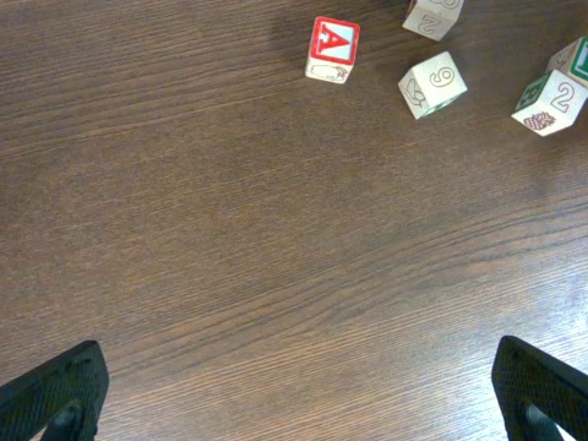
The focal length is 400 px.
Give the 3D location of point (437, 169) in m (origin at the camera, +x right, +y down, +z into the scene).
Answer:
(0.107, -0.038, 0.293)

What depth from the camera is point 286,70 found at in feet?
0.953

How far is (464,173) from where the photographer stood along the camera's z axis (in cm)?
29.4

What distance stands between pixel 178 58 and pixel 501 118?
24.5cm

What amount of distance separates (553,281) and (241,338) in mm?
235

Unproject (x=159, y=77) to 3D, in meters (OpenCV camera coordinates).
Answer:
(-0.096, -0.102, 0.285)

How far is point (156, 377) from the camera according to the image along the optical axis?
0.272 meters

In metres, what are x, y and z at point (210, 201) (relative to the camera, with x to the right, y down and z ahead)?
(-0.059, -0.013, 0.282)

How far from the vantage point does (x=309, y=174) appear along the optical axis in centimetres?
28.7

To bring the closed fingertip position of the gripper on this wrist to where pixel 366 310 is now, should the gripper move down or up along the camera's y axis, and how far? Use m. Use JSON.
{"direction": "down", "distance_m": 0.031}

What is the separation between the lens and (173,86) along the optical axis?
285 mm

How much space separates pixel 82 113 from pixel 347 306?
231 mm

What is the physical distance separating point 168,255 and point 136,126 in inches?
3.68

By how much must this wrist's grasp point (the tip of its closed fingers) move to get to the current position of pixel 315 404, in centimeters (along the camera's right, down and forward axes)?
(1.4, 9.5, 18.2)

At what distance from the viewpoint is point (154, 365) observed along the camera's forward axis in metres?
0.273

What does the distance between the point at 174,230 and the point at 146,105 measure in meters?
0.091

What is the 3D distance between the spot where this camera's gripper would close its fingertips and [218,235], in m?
0.194

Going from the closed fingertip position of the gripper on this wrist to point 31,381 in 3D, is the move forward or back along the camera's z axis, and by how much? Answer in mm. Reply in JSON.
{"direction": "back", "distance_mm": 23}

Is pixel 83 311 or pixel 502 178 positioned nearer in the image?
pixel 83 311

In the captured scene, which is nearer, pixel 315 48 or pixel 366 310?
pixel 315 48

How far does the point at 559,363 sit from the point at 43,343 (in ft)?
0.977

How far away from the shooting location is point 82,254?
0.274 m

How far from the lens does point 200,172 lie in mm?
282

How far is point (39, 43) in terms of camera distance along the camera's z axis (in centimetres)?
28.1

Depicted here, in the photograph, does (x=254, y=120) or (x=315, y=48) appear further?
(x=254, y=120)
